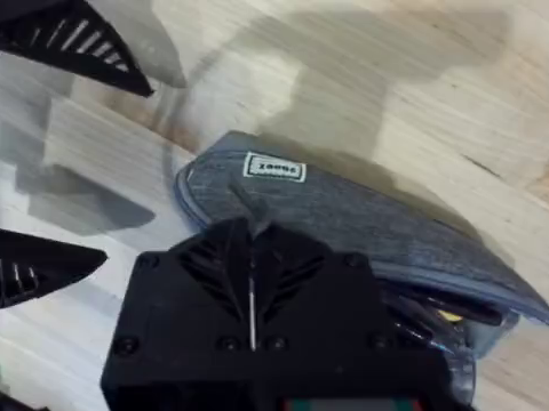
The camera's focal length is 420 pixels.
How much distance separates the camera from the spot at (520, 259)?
307 mm
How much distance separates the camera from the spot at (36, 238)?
223 mm
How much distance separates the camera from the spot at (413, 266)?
229 mm
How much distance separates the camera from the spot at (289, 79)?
277 mm
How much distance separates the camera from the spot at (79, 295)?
334 mm
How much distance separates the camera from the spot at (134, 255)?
321 mm
